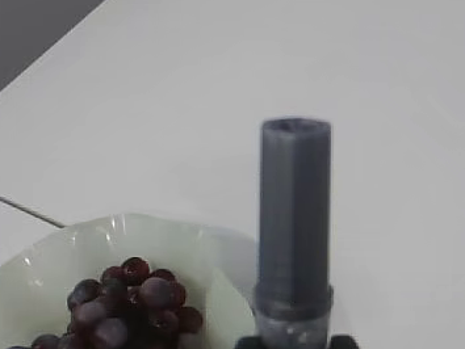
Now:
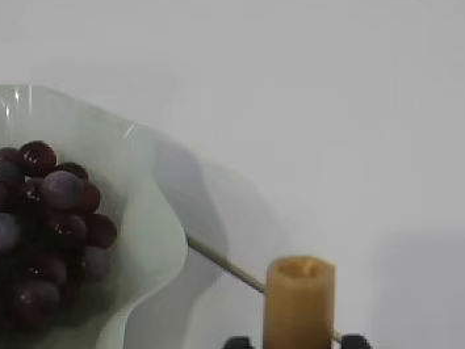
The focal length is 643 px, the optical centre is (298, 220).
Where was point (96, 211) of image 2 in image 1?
[184, 305]
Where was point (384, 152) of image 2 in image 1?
[418, 211]
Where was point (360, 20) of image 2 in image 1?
[384, 100]
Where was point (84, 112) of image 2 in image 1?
[165, 227]
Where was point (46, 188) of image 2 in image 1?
[143, 293]
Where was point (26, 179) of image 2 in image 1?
[128, 288]
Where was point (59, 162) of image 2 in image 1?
[152, 270]
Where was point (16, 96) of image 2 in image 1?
[113, 224]
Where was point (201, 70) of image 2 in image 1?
[256, 171]
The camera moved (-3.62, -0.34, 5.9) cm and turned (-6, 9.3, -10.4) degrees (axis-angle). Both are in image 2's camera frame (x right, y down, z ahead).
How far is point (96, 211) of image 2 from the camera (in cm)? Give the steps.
In image 1: (184, 305)
Lens distortion: small
Corrected for the turn = (184, 305) rotated by (6, -9.3, 10.4) degrees = (66, 207)
Disparity in x = 66 - 96 = -30 px
Pixels from centre = 66 - 298 = -232 px
Depth = (focal length * move right - pixels from centre * move ahead) / disparity = (643 * (-3.62) - (-232) * 5.9) / (-30) = (-2327.66 - (-1368.8)) / (-30) = -958.86 / (-30) = 32.0 cm
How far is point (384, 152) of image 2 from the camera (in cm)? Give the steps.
In image 1: (418, 211)
Lens distortion: small
Corrected for the turn = (418, 211) rotated by (6, -9.3, 10.4) degrees = (319, 157)
Disparity in x = 319 - 384 = -65 px
Pixels from centre = 319 - 298 = 21 px
Depth = (focal length * move right - pixels from centre * move ahead) / disparity = (643 * (-3.62) - 21 * 5.9) / (-65) = (-2327.66 - 123.9) / (-65) = -2451.56 / (-65) = 37.7 cm
